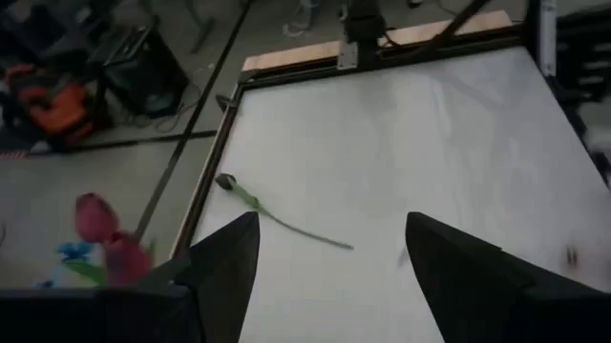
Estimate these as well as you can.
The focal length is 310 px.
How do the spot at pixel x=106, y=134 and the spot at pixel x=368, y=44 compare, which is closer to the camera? The spot at pixel x=368, y=44
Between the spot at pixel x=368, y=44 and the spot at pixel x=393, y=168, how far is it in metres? 0.34 m
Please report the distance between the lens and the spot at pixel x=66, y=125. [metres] 2.47 m
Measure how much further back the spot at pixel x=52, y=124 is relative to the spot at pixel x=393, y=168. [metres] 1.83 m
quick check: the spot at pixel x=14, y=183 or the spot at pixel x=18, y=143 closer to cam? The spot at pixel x=14, y=183
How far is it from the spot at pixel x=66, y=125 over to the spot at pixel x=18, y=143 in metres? 1.00 m
